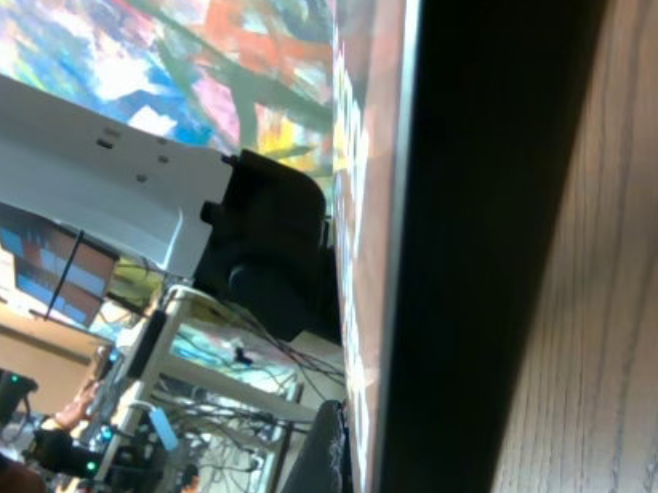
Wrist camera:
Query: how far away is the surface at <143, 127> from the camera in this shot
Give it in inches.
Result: Estimated at 48.7 inches.
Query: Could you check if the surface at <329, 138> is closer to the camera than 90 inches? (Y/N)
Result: Y.
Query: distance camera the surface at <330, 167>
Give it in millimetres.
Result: Roughly 1193 millimetres.
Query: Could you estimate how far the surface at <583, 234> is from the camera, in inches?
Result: The surface at <583, 234> sits about 10.8 inches away.
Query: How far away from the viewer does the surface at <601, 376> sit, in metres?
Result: It's about 0.227 metres away.
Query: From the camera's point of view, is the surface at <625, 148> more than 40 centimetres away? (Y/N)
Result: N.
